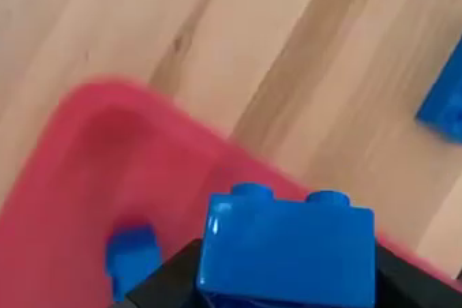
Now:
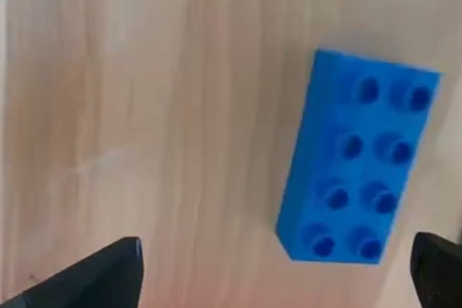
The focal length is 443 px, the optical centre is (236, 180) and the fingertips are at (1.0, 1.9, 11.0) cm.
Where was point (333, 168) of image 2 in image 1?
out of view
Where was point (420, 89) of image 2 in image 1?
out of view
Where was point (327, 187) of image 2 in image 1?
out of view
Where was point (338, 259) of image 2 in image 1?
[458, 134]
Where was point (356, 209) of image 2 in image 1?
out of view
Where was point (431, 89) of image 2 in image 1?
out of view
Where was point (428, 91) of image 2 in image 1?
out of view
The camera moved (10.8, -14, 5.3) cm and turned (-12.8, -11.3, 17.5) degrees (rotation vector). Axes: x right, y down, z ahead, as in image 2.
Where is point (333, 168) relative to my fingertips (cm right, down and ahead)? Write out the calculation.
Match in image 1: out of view, so can't triangulate
Depth ≈ 12.7 cm
Right of the camera = (x − centre x) × depth ÷ focal length = (333 − 236) × 12.7 ÷ 443 = 2.8 cm
Down from the camera = (y − centre y) × depth ÷ focal length = (168 − 180) × 12.7 ÷ 443 = -0.3 cm
From the fingertips = (right, down, depth) − fingertips = (2.8, -0.3, 12.7) − (1.0, 1.9, 11.0) = (1.8, -2.2, 1.7) cm
Would the fingertips close on that exact spot? no
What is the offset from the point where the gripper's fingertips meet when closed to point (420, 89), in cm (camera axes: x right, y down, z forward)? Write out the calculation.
Match in image 1: out of view, so can't triangulate
Depth ≈ 12.5 cm
Right of the camera = (x − centre x) × depth ÷ focal length = (420 − 236) × 12.5 ÷ 443 = 5.2 cm
Down from the camera = (y − centre y) × depth ÷ focal length = (89 − 180) × 12.5 ÷ 443 = -2.6 cm
From the fingertips = (right, down, depth) − fingertips = (5.2, -2.6, 12.5) − (1.0, 1.9, 11.0) = (4.2, -4.5, 1.5) cm
Would the fingertips close on that exact spot? no
